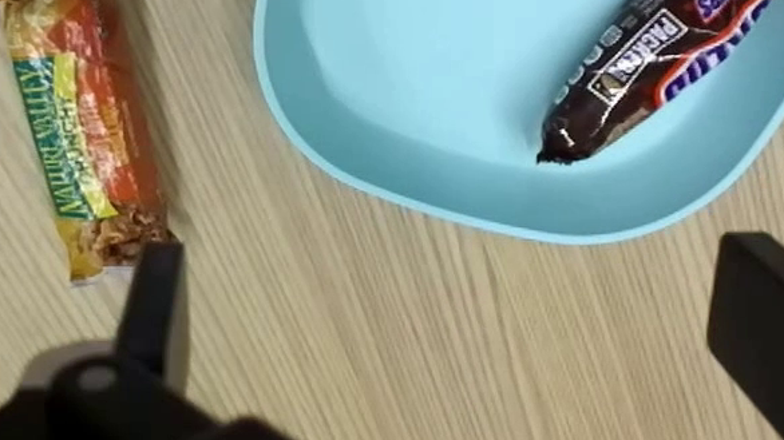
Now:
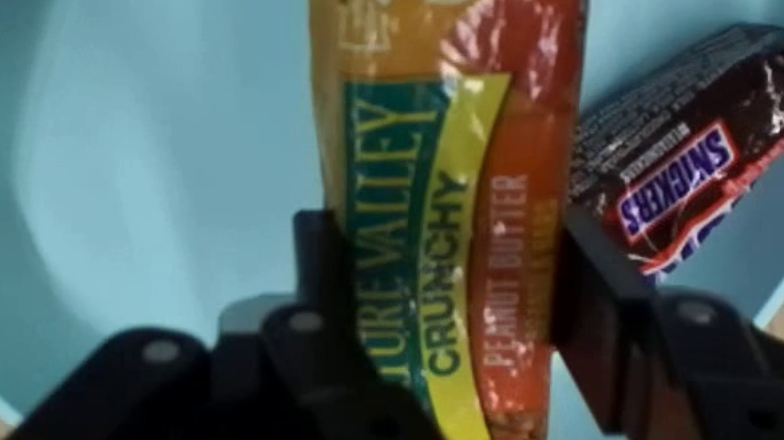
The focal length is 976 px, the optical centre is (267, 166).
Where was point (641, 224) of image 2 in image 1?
[712, 10]
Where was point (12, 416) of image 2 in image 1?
[307, 152]
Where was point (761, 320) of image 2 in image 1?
out of view
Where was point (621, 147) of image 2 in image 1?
out of view
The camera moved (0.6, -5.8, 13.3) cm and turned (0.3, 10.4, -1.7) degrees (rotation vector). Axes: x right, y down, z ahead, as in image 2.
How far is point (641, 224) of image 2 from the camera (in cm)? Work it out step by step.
Same point in image 1: (712, 10)
Lens distortion: small
Without the rotation = (712, 10) rotated by (-0.3, -10.4, 1.7) degrees = (516, 35)
Disparity in y = 35 − 224 = -189 px
Pixels from centre = 35 − 166 = -131 px
Depth = (focal length × move down − pixels from centre × move ahead) ÷ disparity = (976 × (-5.8) − (-131) × 13.3) ÷ (-189) = (-5660.8 − (-1742.3)) ÷ (-189) = -3918.5 ÷ (-189) = 20.7 cm
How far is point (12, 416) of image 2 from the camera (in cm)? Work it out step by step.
Same point in image 1: (307, 152)
Lens distortion: small
Without the rotation = (307, 152) rotated by (-0.3, -10.4, 1.7) degrees = (129, 156)
Disparity in y = 156 − 416 = -260 px
Pixels from centre = 156 − 166 = -10 px
Depth = (focal length × move down − pixels from centre × move ahead) ÷ disparity = (976 × (-5.8) − (-10) × 13.3) ÷ (-260) = (-5660.8 − (-133)) ÷ (-260) = -5527.8 ÷ (-260) = 21.3 cm
